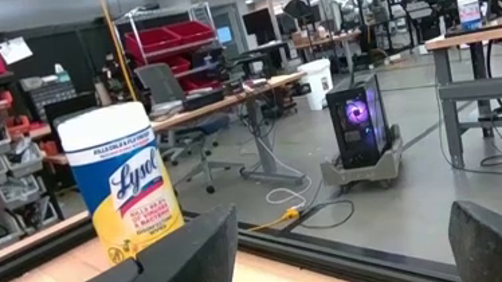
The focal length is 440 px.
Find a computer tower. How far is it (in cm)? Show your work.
Pixel: (356, 106)
Edge pixels: (351, 87), (370, 166)
Size in pixels = √((370 − 351)² + (166 − 87)²) = 81 px
Physical size ≈ 47.9 cm
Depth = focal length × physical size ÷ size in pixels = 440 × 47.9 ÷ 81 = 260.2 cm
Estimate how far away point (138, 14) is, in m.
4.606
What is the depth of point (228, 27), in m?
4.881
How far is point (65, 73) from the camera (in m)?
4.091
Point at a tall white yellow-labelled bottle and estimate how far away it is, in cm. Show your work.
Pixel: (108, 137)
Edge pixels: (82, 194), (161, 163)
Size in pixels = √((161 − 82)² + (194 − 163)²) = 85 px
Physical size ≈ 9.7 cm
Depth = focal length × physical size ÷ size in pixels = 440 × 9.7 ÷ 85 = 50.2 cm
